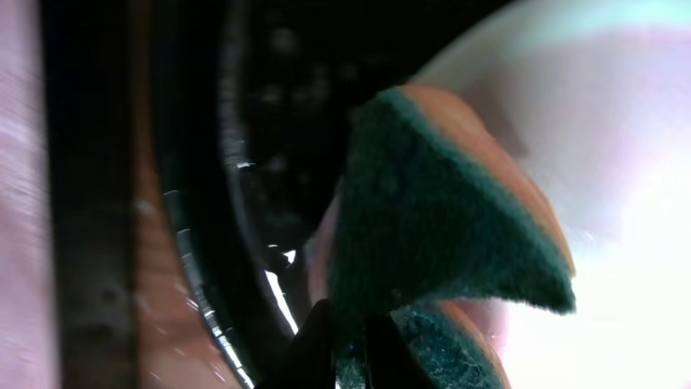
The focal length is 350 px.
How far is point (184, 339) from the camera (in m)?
0.138
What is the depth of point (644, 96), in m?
0.101
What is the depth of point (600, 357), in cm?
12.8
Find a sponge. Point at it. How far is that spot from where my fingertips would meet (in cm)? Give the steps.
Where the fingertips would meet: pixel (344, 319), depth: about 9.5 cm
Sponge: pixel (449, 233), depth: about 9.8 cm
Forward = object depth - fingertip depth = 9.8 - 9.5 = 0.3 cm
Right of the fingertips: about 2.9 cm
Down from the fingertips: about -2.3 cm
Distance = sqrt(forward^2 + right^2 + down^2) = sqrt(0.3^2 + 2.9^2 + (-2.3)^2) = 3.7 cm
